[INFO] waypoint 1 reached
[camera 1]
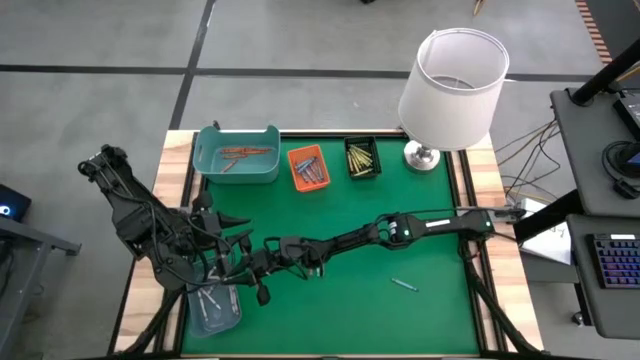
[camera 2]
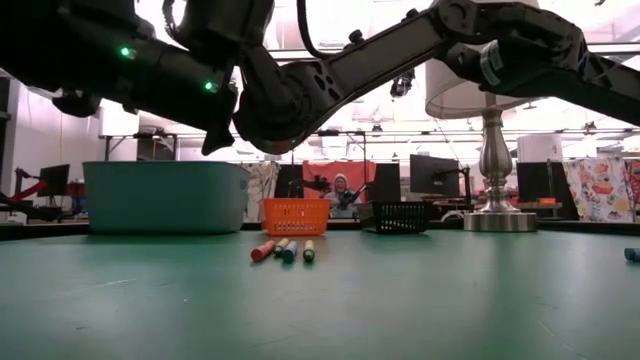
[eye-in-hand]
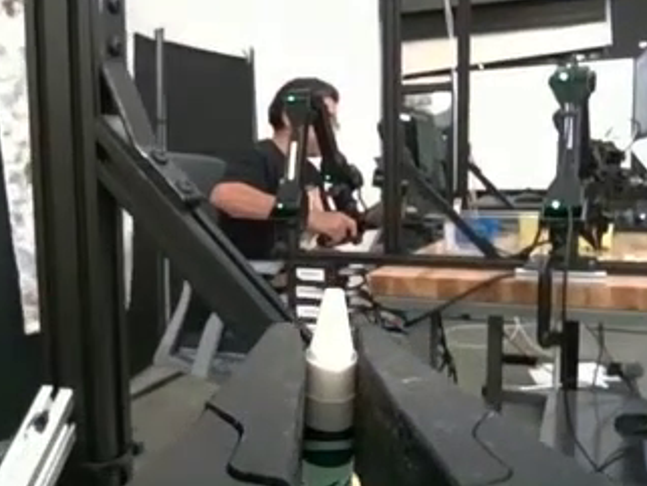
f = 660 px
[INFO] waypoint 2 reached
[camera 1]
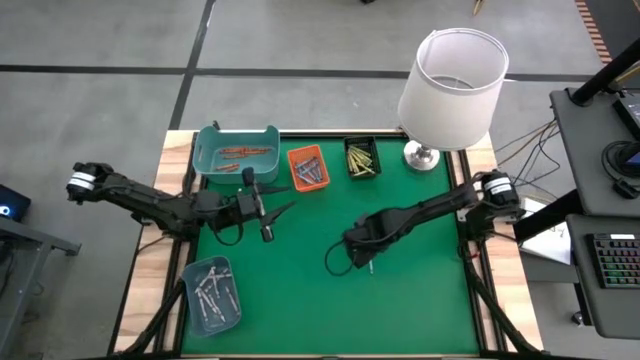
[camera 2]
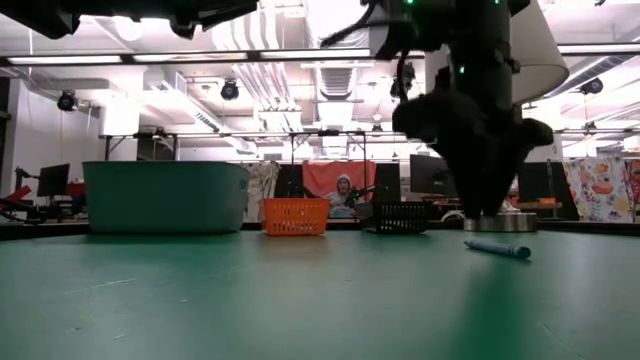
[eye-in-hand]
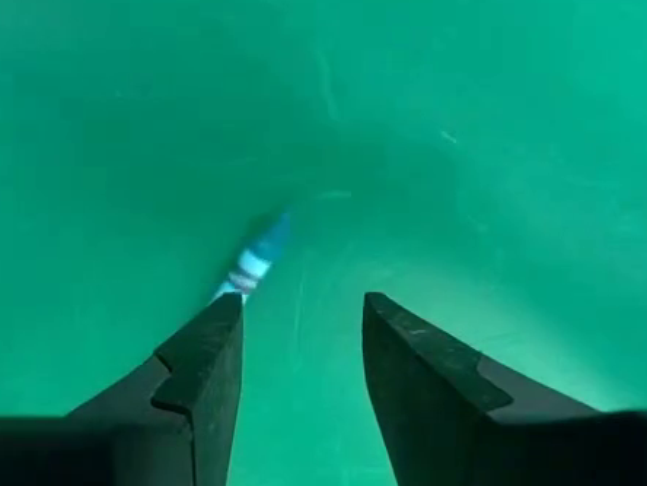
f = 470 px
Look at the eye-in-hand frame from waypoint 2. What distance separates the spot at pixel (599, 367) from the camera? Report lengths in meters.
It's 0.16 m away.
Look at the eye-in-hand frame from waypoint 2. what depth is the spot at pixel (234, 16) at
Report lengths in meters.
Approximately 0.12 m.
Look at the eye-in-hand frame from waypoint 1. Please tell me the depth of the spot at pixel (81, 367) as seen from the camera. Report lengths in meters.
Estimated at 0.30 m.
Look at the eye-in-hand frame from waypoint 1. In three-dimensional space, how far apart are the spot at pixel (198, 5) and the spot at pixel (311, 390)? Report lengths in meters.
About 3.76 m, straight-line.
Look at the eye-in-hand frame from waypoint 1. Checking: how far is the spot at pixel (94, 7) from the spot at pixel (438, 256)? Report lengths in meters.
They're about 1.15 m apart.
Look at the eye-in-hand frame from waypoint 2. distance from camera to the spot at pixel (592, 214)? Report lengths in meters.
Close to 0.15 m.
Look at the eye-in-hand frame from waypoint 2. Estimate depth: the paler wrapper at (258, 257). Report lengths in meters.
The camera is 0.14 m from the paler wrapper at (258, 257).
